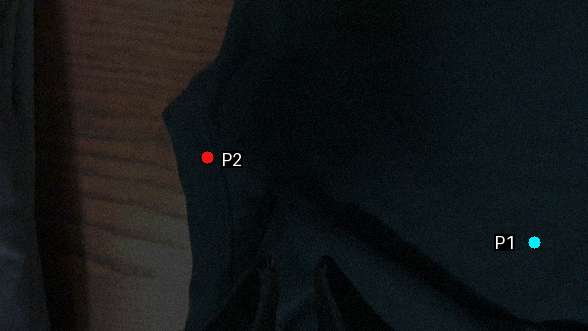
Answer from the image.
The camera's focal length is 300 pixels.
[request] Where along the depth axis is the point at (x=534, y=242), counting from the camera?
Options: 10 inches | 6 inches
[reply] 6 inches
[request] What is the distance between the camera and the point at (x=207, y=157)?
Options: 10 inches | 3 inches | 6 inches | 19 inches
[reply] 6 inches
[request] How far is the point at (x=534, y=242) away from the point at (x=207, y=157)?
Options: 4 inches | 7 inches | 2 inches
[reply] 7 inches
